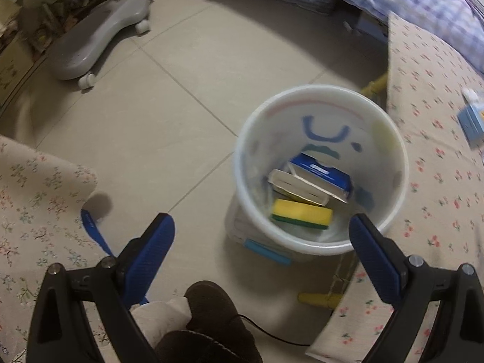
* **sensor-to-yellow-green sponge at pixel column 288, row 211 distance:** 11.9 inches
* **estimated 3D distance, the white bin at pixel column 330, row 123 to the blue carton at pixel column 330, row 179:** 3.1 inches
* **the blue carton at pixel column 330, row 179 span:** 4.1 inches
